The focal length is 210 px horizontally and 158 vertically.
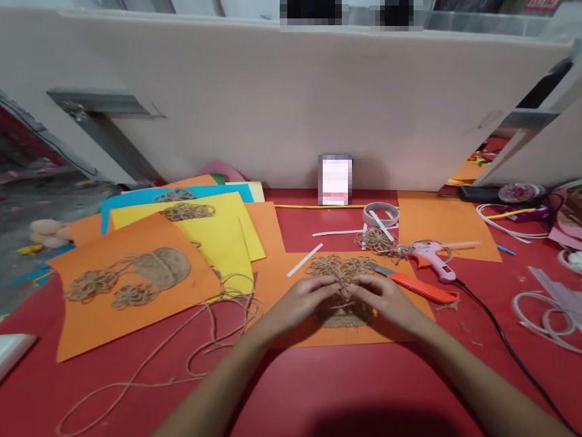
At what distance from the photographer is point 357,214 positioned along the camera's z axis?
529 millimetres

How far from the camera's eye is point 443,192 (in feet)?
1.873

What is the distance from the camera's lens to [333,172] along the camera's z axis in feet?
1.845

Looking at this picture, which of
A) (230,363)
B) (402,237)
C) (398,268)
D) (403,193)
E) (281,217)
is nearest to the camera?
(230,363)

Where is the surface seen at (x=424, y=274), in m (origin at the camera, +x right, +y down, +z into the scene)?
(0.255, 0.140, 0.361)

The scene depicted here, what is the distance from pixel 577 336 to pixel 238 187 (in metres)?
0.734

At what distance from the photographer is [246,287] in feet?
1.254

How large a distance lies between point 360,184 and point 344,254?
0.323m

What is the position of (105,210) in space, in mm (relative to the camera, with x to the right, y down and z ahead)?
(-371, -18, 526)

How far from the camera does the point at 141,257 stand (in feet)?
1.407

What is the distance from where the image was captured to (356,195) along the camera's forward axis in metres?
0.614

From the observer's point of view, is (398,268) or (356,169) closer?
(398,268)

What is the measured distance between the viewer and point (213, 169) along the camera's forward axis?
0.597m

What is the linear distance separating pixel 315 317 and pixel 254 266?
0.550 ft

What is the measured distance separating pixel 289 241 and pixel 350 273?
0.522 ft

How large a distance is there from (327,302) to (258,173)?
0.458 meters

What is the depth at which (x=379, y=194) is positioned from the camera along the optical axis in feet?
1.977

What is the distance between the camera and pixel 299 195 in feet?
2.076

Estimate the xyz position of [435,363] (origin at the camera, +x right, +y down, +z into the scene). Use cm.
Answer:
(18.1, 24.3, 22.5)

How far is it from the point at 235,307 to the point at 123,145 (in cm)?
52.5

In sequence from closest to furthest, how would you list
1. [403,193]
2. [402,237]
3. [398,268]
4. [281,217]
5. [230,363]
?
[230,363], [398,268], [402,237], [281,217], [403,193]

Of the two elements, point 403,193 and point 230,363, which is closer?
point 230,363

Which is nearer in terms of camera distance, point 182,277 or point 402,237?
point 182,277
